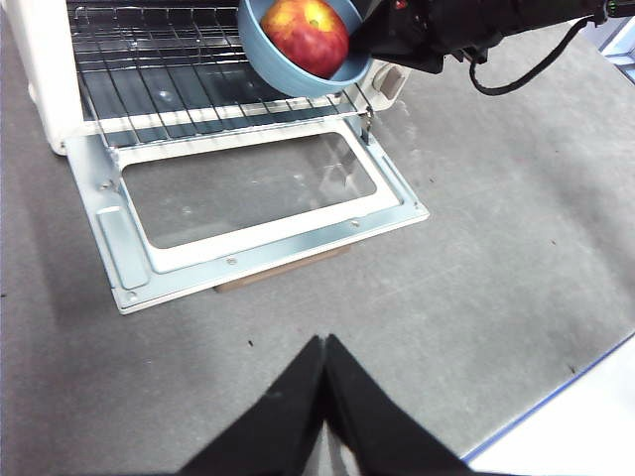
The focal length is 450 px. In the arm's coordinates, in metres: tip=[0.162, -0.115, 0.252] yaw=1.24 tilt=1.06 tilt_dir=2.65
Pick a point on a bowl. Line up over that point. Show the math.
Bowl: at (299, 70)
Spot straight below the gripper: below the image
Offset right in the image ≈ 0.002 m
Offset up in the image ≈ 0.286 m
Image right, in the arm's axes = (cos(yaw), sin(yaw)) = (cos(1.24), sin(1.24)) = (0.325, 0.946)
Image up, in the arm's axes = (-sin(yaw), cos(yaw)) = (-0.946, 0.325)
Move = offset right × image right + offset up × image up = 0.002 × (0.325, 0.946) + 0.286 × (-0.946, 0.325) = (-0.270, 0.095) m
Target = tip + move = (0.162, -0.115) + (-0.270, 0.095) = (-0.108, -0.020) m
Distance to move = √((-0.270)² + 0.095²) = 0.286 m
Lined up to begin with (within 0.02 m)? 0.286 ≥ 0.02, so no
